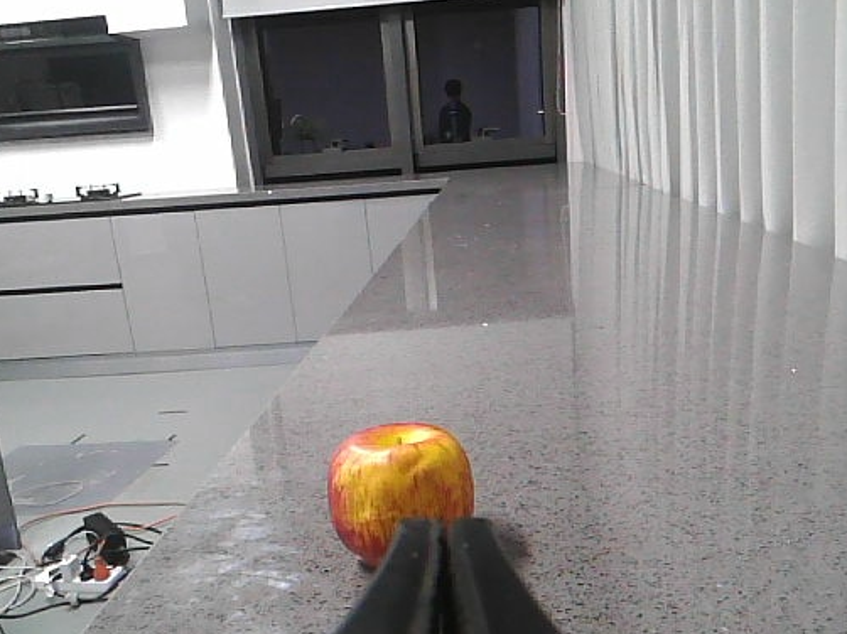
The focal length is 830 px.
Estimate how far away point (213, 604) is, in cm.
39.3
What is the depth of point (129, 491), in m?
2.733
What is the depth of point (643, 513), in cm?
45.1
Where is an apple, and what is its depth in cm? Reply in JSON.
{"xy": [399, 488], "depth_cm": 38.3}
